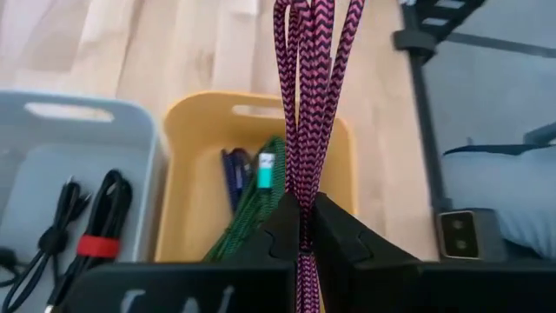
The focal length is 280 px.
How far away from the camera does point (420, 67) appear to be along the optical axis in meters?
0.37

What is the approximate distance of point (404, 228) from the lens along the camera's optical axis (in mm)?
293

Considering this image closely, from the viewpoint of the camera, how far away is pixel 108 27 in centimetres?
30.3

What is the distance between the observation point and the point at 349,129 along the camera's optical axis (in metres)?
0.22

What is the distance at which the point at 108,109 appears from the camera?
20.5 cm

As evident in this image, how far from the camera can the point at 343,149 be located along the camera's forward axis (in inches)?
8.86

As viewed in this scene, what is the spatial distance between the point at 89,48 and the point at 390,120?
0.34 meters

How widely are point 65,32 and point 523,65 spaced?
1.97 metres

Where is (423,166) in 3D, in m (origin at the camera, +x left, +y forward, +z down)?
(-0.164, 0.320, 0.008)

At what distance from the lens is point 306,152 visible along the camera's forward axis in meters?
0.09

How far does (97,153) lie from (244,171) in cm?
14.3

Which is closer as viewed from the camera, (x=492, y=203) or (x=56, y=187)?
(x=56, y=187)

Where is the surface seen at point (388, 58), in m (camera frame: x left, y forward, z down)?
(-0.140, 0.362, -0.130)

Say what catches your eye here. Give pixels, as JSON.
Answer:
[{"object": "coiled magenta braided cable", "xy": [303, 87]}, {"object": "green cable", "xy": [259, 199]}]

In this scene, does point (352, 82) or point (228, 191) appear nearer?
point (228, 191)

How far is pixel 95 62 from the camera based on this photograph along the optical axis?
11.30 inches

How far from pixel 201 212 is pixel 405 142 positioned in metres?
0.24

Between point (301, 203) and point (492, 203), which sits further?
point (492, 203)
